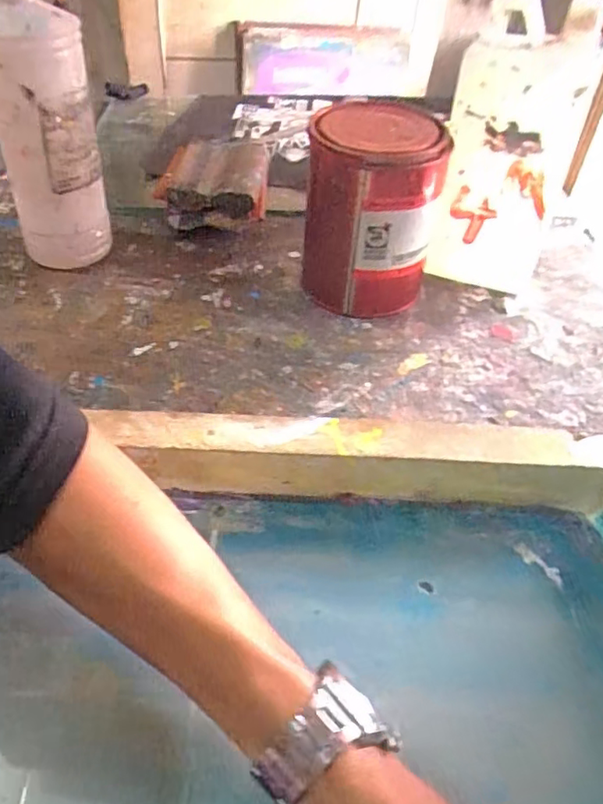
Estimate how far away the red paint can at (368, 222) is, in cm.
48.8
